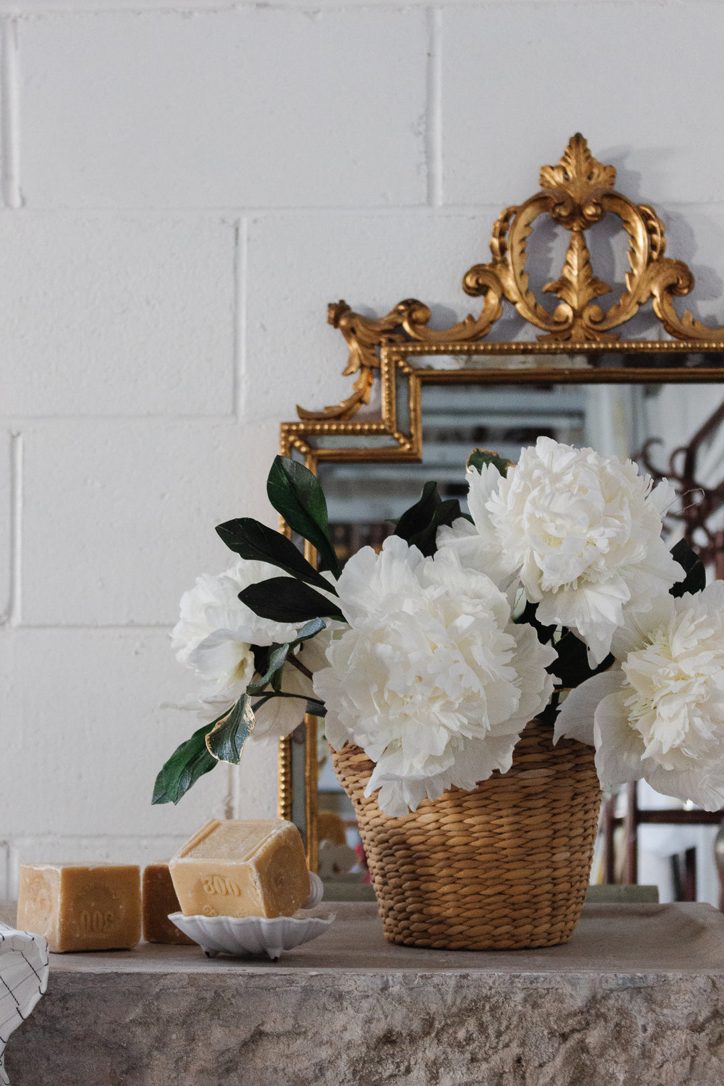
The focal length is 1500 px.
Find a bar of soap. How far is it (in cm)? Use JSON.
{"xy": [242, 870], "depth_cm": 105.9}
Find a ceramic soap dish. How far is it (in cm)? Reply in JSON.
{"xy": [255, 928], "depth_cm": 105.7}
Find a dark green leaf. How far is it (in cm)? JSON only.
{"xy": [302, 506], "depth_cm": 112.1}
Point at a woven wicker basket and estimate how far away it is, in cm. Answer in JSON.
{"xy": [484, 851], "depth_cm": 109.0}
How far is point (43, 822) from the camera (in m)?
1.428
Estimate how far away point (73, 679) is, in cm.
144.4
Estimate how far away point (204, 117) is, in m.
1.486
